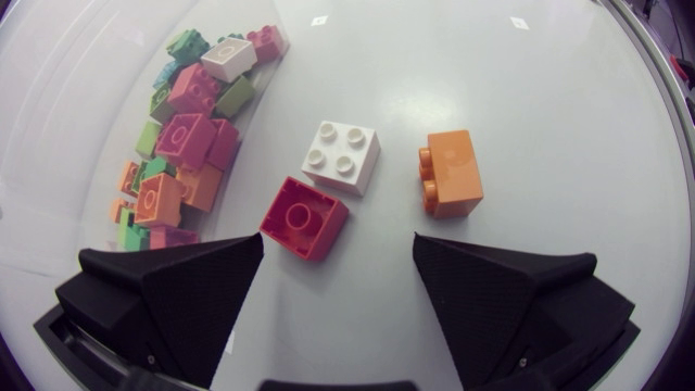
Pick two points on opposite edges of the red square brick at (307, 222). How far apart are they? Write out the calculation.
Physical span ~ 3.6 cm
Endpoints: (273, 203), (335, 238)
Span in the image = sqrt((335 - 273)**2 + (238 - 203)**2) = 71 px
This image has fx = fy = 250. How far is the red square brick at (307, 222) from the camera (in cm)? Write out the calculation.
Distance from the camera = focal length * physical span / span in the image = 250 * 3.6 / 71 = 12.7 cm
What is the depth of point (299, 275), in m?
0.126
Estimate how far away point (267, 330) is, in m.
0.119
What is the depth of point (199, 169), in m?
0.136
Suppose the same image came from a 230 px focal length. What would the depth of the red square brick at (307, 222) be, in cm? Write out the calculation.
Distance from the camera = focal length * physical span / span in the image = 230 * 3.6 / 71 = 11.7 cm
